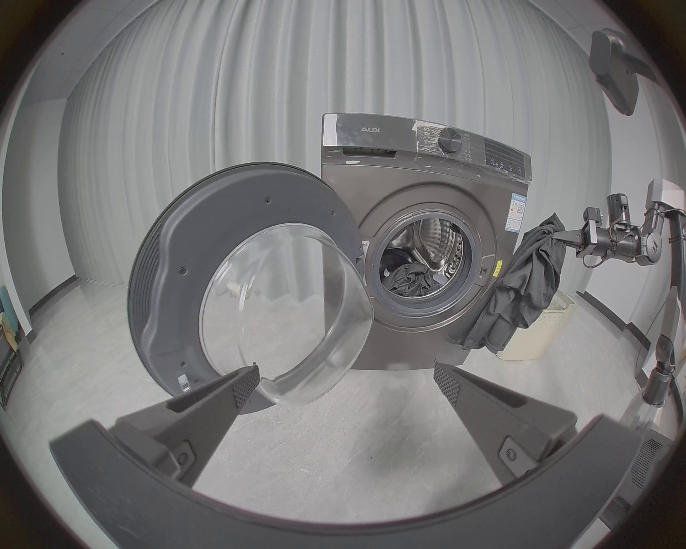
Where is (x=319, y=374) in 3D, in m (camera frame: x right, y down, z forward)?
(-0.046, 0.203, 0.343)

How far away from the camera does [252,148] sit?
0.794 m

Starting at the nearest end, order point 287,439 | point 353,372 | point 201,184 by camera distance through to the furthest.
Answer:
1. point 201,184
2. point 287,439
3. point 353,372

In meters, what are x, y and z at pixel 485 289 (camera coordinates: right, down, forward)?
(0.471, 0.053, 0.517)

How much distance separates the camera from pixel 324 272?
35.1 cm

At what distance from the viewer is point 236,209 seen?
184mm

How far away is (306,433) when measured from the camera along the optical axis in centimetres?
47.1

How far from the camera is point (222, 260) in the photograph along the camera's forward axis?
0.624 feet

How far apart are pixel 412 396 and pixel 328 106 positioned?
4.324 feet

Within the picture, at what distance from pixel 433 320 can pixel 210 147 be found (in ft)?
4.305

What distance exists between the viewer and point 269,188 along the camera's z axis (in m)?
0.206

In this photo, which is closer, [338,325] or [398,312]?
[338,325]

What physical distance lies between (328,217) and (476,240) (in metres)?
0.438

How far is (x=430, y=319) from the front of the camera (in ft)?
1.886

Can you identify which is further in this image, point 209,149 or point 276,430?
point 209,149

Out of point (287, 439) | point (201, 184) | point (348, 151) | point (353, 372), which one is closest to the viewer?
point (201, 184)

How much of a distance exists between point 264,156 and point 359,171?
714mm

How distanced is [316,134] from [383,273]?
0.748 m

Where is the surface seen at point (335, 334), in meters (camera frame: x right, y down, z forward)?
(-0.016, 0.135, 0.401)

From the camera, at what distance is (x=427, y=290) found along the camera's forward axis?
2.078 ft

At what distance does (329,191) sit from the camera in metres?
0.292

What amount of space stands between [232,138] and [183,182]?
39.3 centimetres

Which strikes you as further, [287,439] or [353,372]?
[353,372]
